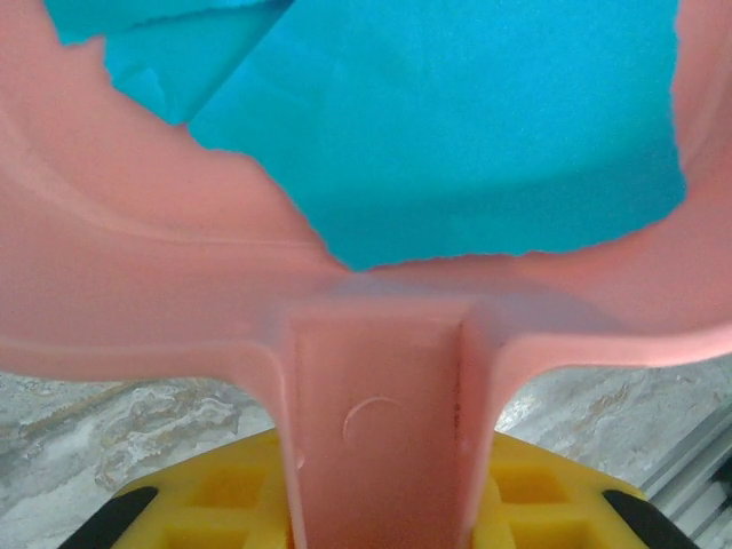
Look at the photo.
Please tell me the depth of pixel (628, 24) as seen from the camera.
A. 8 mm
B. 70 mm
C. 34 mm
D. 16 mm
B
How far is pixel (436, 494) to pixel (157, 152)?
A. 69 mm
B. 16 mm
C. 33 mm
A
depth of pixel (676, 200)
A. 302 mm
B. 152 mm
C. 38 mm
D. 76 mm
D
